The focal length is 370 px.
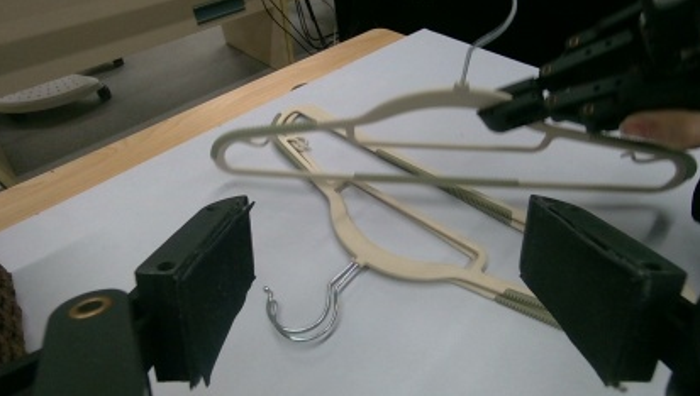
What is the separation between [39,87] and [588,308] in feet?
6.643

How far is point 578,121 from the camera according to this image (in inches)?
8.76

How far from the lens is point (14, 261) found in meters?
0.312

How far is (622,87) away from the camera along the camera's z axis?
20.4cm

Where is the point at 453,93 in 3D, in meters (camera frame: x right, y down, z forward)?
(0.071, -0.072, 0.252)

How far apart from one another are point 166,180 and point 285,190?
0.126 meters

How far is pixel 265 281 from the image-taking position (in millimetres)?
292

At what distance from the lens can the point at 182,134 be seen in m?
0.466

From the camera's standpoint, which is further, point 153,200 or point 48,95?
point 48,95

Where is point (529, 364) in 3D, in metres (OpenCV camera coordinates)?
(0.119, 0.111, 0.243)

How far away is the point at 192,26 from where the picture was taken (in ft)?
4.410

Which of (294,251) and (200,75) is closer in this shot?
(294,251)

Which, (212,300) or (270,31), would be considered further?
(270,31)

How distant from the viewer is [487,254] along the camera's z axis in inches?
11.87

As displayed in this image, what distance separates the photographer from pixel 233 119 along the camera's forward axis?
1.460 feet

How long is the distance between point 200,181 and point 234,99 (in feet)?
0.625

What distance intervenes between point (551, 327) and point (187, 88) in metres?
1.773

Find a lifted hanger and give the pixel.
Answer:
(431, 100)
